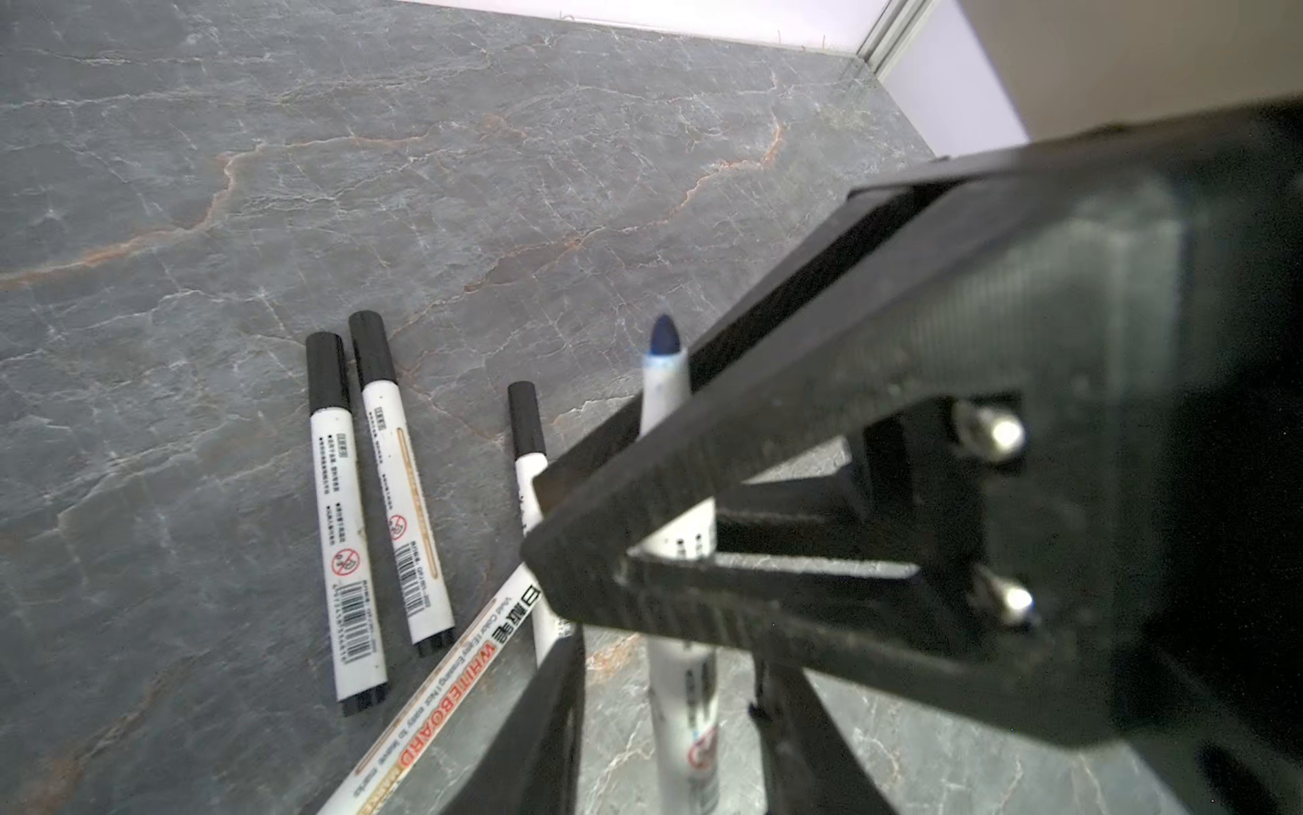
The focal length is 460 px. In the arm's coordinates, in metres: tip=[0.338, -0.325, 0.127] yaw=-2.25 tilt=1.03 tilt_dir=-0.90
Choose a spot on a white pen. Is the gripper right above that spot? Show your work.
White pen: at (423, 584)
Where the gripper would land: (656, 666)
Offset right in the picture ≈ -0.056 m
Offset up in the picture ≈ 0.027 m
Picture right, in the arm's axes = (cos(yaw), sin(yaw)) = (cos(-2.25), sin(-2.25)) = (-0.628, -0.778)
Picture up, in the arm's axes = (-sin(yaw), cos(yaw)) = (0.778, -0.628)
Move = offset right × picture right + offset up × picture up = -0.056 × (-0.628, -0.778) + 0.027 × (0.778, -0.628) = (0.056, 0.027) m
Goal = tip + move = (0.338, -0.325) + (0.056, 0.027) = (0.394, -0.298) m
Length of the move = √(0.056² + 0.027²) = 0.062 m
Lined up (within 0.02 m)? 0.062 ≥ 0.02, so no
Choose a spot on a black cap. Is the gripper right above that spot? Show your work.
Black cap: at (364, 324)
Where the gripper would land: (656, 666)
Offset right in the picture ≈ -0.103 m
Offset up in the picture ≈ 0.125 m
Picture right, in the arm's axes = (cos(yaw), sin(yaw)) = (cos(-2.25), sin(-2.25)) = (-0.628, -0.778)
Picture up, in the arm's axes = (-sin(yaw), cos(yaw)) = (0.778, -0.628)
Move = offset right × picture right + offset up × picture up = -0.103 × (-0.628, -0.778) + 0.125 × (0.778, -0.628) = (0.162, 0.002) m
Goal = tip + move = (0.338, -0.325) + (0.162, 0.002) = (0.500, -0.323) m
Length of the move = √(0.162² + 0.002²) = 0.162 m
Lined up (within 0.02 m)? 0.162 ≥ 0.02, so no
